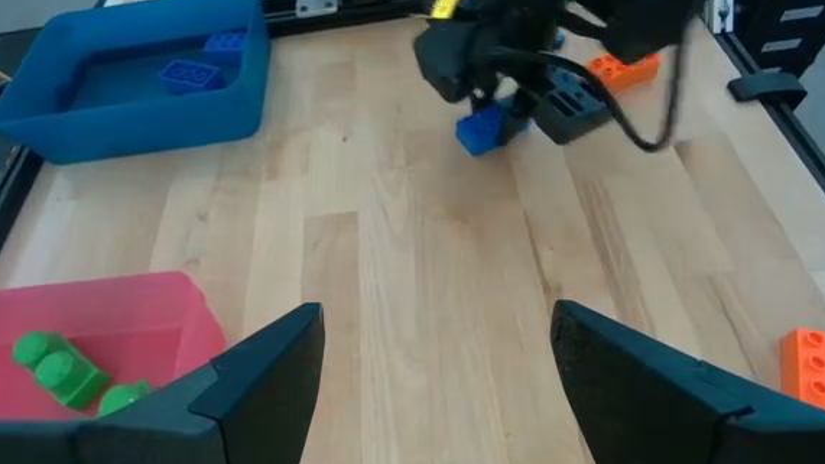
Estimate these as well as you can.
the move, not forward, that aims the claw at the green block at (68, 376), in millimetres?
241 millimetres to the left / 140 millimetres down

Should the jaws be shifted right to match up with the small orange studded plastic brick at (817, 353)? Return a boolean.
true

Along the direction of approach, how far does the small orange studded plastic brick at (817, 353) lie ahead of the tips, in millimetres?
152 millimetres

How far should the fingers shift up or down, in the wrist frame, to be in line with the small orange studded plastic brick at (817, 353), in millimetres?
103 millimetres down

